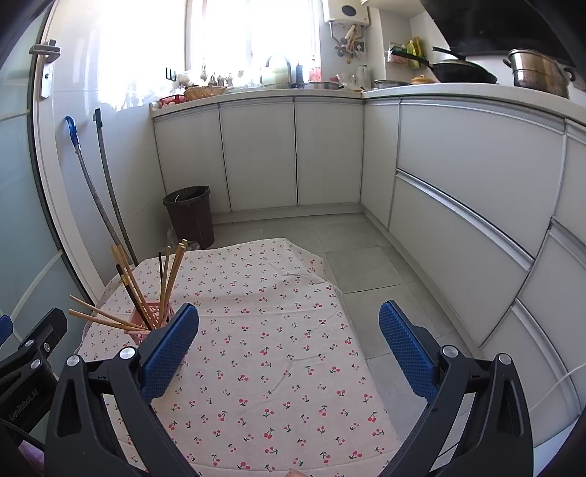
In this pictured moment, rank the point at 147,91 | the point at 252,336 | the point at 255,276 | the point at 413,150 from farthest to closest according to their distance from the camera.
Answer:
the point at 147,91 → the point at 413,150 → the point at 255,276 → the point at 252,336

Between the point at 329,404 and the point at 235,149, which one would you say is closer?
the point at 329,404

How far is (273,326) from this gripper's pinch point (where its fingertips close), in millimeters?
310

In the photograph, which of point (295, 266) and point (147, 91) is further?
point (147, 91)

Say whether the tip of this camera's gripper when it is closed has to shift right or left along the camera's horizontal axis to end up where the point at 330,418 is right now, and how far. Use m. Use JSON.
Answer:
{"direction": "right", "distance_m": 0.058}

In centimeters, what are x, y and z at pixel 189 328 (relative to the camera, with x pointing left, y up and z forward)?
(4.9, -4.2, 9.8)

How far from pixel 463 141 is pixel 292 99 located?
2.855 ft

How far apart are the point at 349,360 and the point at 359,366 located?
0.020m

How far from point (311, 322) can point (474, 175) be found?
584 mm

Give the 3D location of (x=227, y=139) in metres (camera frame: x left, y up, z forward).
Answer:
(0.333, 0.553, 1.094)

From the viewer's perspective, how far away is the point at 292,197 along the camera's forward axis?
1.319m

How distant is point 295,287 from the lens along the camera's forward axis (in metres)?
0.502

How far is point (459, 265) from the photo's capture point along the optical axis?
56.4cm

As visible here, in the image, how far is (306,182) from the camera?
127.5 cm

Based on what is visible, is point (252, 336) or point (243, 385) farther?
point (252, 336)

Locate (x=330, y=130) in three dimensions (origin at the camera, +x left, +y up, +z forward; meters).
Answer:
(-0.228, 0.617, 1.123)

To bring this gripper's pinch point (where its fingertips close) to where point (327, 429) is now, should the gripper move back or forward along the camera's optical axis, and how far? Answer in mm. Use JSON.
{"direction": "forward", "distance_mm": 103}

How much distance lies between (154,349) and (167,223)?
1308mm

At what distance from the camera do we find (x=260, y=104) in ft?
3.338

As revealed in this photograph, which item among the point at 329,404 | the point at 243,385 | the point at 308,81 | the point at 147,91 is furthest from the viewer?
the point at 308,81

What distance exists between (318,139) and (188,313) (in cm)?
122.5

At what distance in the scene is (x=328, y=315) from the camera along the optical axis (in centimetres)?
42.9

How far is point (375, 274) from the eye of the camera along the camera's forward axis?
0.912m

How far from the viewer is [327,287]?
0.500 m

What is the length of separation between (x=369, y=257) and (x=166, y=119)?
129.8cm

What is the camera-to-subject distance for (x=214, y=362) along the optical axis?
33.8 centimetres

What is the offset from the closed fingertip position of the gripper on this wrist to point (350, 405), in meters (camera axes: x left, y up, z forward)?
(-0.090, -0.205, 0.134)
